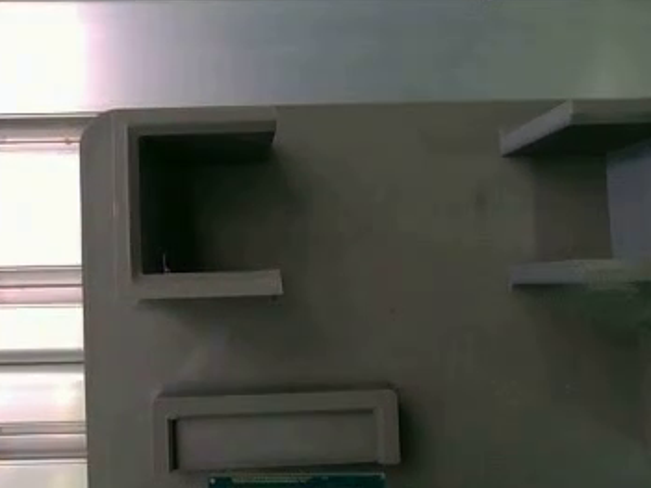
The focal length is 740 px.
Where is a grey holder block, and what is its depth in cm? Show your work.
Position in the image: (264, 431)
Opposite edges: (154, 435), (396, 426)
Span in pixels = √((396 - 154)² + (435 - 426)²) = 242 px
Real span ≈ 5.7 cm
Distance = focal length · real span / span in pixels = 740 · 5.7 / 242 = 17.4 cm
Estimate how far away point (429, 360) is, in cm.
18.5
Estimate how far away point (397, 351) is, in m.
0.18
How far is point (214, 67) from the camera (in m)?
0.19
